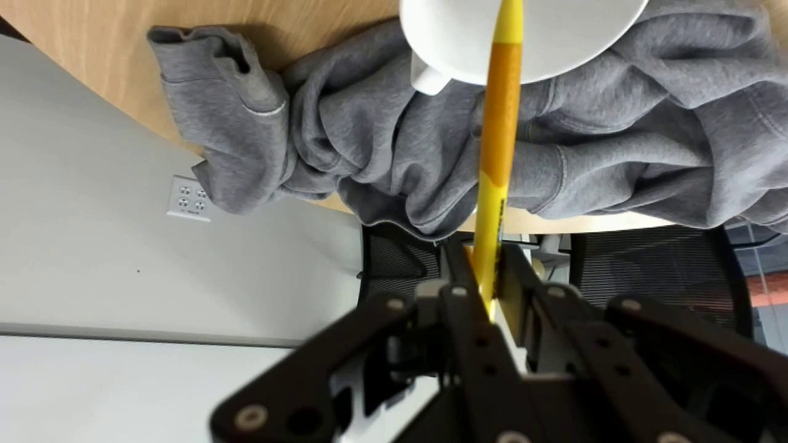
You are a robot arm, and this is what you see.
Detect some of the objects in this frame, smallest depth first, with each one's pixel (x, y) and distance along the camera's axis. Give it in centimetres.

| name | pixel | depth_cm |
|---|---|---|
| white mug | [448, 40] | 20.9 |
| gray sweatshirt | [683, 120] | 34.1 |
| white electrical outlet | [188, 199] | 139.4 |
| black mesh chair | [394, 260] | 154.4 |

